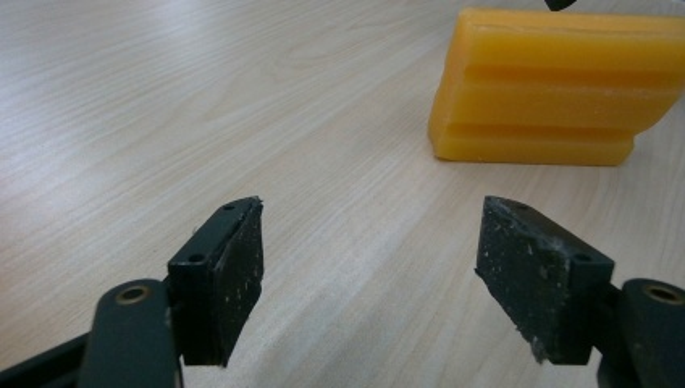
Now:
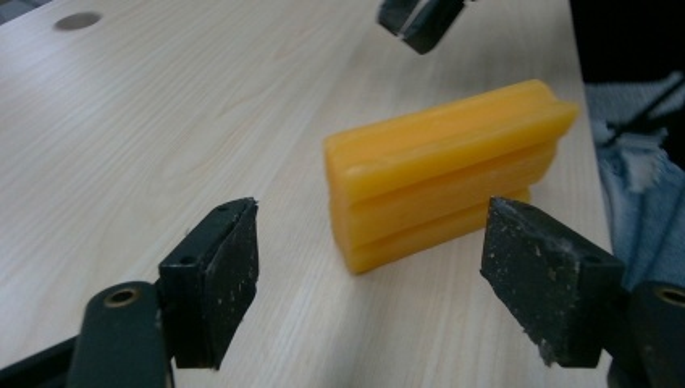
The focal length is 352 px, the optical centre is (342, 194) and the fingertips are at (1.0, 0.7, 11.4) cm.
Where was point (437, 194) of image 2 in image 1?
[546, 92]
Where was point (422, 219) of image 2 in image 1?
[521, 119]
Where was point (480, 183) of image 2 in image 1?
[592, 99]
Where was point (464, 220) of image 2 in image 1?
[555, 145]
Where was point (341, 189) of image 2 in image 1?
[464, 49]
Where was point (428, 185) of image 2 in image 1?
[543, 76]
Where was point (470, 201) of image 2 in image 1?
[574, 119]
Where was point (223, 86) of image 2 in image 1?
[356, 12]
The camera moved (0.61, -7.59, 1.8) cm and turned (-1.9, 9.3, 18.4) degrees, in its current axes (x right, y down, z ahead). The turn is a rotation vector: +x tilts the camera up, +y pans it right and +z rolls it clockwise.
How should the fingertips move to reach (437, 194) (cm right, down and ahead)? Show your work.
Match in image 1: (546, 92)
Lens distortion: small
With the camera's turn undone = (546, 92) rotated by (1.9, -9.3, -18.4) degrees = (438, 39)
Disparity in y = 39 − 194 = -155 px
Pixels from centre = 39 − 194 = -155 px
Depth = (focal length × move down − pixels from centre × move ahead) ÷ disparity = (352 × (-7.59) − (-155) × 1.8) ÷ (-155) = (-2671.68 − (-279)) ÷ (-155) = -2392.68 ÷ (-155) = 15.4 cm
Right of the camera = (x − centre x) × depth ÷ focal length = (437 − 342) × 15.4 ÷ 352 = 4.2 cm
Down from the camera = (y − centre y) × depth ÷ focal length = (194 − 194) × 15.4 ÷ 352 = 0.0 cm
Offset = (right, down, depth) − fingertips = (4.2, 0.0, 15.4) − (1.0, 0.7, 11.4) = (3.2, -0.7, 4.0) cm
Is that point where the fingertips would close? no
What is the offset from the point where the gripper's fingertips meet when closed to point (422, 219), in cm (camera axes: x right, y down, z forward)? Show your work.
Match in image 1: (521, 119)
Lens distortion: small
With the camera's turn undone = (521, 119) rotated by (1.9, -9.3, -18.4) degrees = (424, 70)
Disparity in y = 70 − 219 = -149 px
Pixels from centre = 70 − 194 = -124 px
Depth = (focal length × move down − pixels from centre × move ahead) ÷ disparity = (352 × (-7.59) − (-124) × 1.8) ÷ (-149) = (-2671.68 − (-223.2)) ÷ (-149) = -2448.48 ÷ (-149) = 16.4 cm
Right of the camera = (x − centre x) × depth ÷ focal length = (422 − 342) × 16.4 ÷ 352 = 3.7 cm
Down from the camera = (y − centre y) × depth ÷ focal length = (219 − 194) × 16.4 ÷ 352 = 1.2 cm
Offset = (right, down, depth) − fingertips = (3.7, 1.2, 16.4) − (1.0, 0.7, 11.4) = (2.7, 0.5, 5.0) cm
Is that point where the fingertips would close? no
